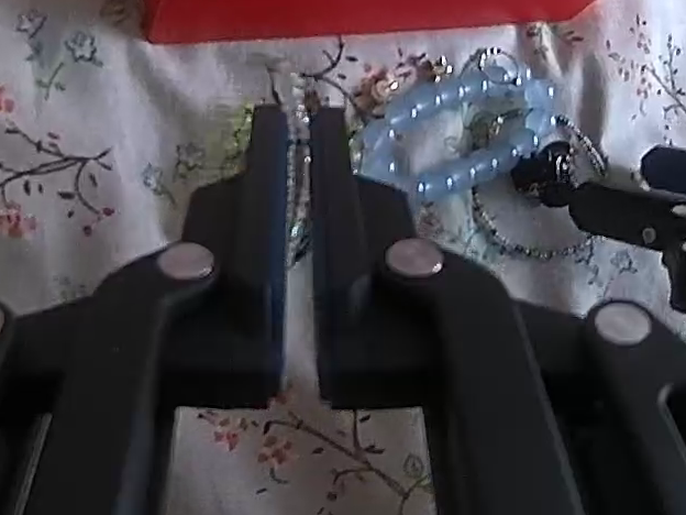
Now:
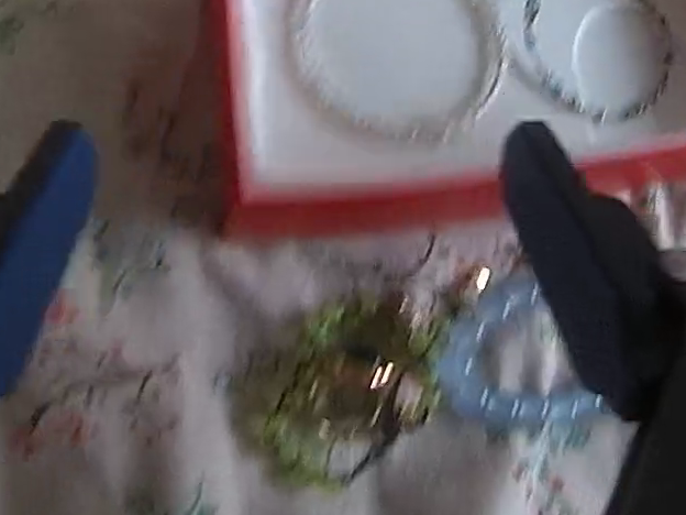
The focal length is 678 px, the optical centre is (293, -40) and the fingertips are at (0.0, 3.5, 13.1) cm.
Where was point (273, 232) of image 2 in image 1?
[196, 31]
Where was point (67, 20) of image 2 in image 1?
out of view
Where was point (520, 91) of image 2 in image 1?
out of view
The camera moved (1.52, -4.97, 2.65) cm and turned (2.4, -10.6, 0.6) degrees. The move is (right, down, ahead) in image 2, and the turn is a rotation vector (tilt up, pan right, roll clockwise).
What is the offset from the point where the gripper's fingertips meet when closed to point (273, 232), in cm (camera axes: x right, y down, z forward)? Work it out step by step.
Same point in image 1: (196, 31)
Lens distortion: too large to triangulate
Depth ≈ 17.4 cm
Right of the camera ≈ -0.6 cm
Down from the camera ≈ 7.4 cm
From the fingertips = (right, down, depth) − fingertips = (-0.6, 7.4, 17.4) − (0.0, 3.5, 13.1) = (-0.6, 3.9, 4.3) cm
Would the fingertips close on that exact spot? no
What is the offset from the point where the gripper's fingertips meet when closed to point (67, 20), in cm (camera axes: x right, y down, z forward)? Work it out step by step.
Same point in image 1: out of view, so can't triangulate
Depth ≈ 20.9 cm
Right of the camera ≈ -7.3 cm
Down from the camera ≈ 1.9 cm
From the fingertips = (right, down, depth) − fingertips = (-7.3, 1.9, 20.9) − (0.0, 3.5, 13.1) = (-7.3, -1.6, 7.8) cm
Would the fingertips close on that exact spot? no
